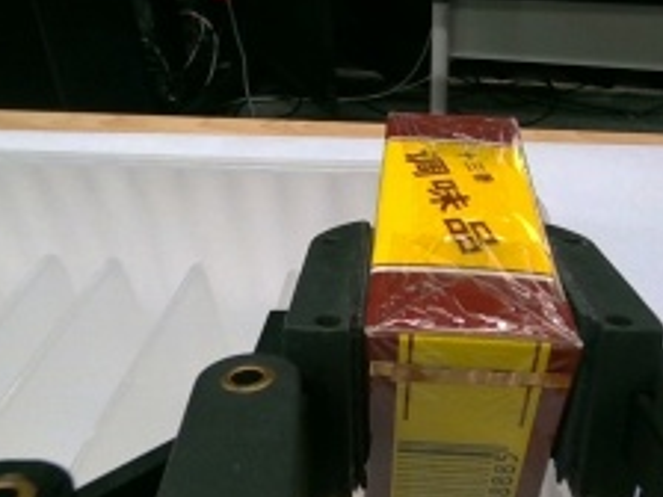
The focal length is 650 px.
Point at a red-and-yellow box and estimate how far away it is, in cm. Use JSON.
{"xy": [472, 335], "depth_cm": 7.5}
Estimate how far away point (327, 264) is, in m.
0.092
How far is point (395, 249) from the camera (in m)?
0.087
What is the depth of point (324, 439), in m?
0.079
